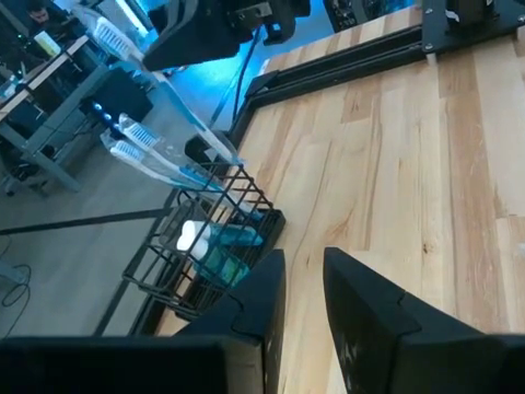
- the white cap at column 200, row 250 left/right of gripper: left
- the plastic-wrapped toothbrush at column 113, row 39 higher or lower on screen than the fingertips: higher
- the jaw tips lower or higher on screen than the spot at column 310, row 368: higher
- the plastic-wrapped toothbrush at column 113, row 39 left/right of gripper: left
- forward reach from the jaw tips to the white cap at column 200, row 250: 7.9 inches
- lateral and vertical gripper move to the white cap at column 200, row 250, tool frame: left by 3.2 inches, down by 4.0 inches
